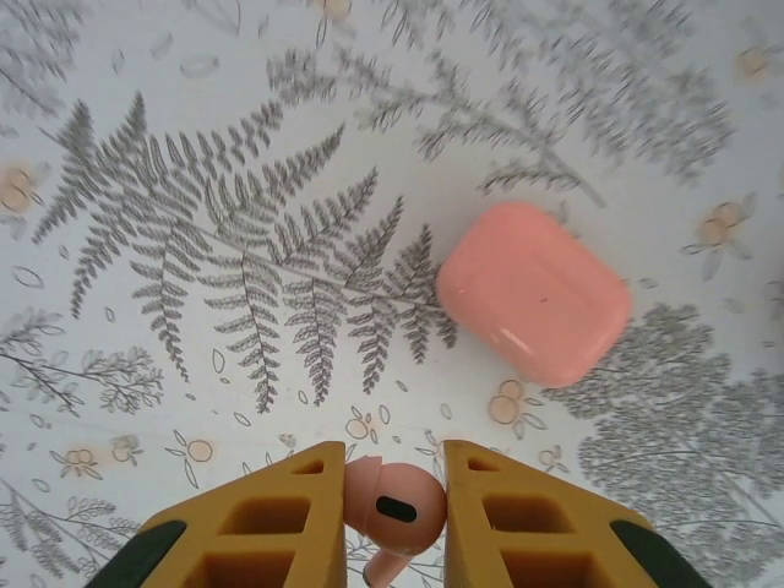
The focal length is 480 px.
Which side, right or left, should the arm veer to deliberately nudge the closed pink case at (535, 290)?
right
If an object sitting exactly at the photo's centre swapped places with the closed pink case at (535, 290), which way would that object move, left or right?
right
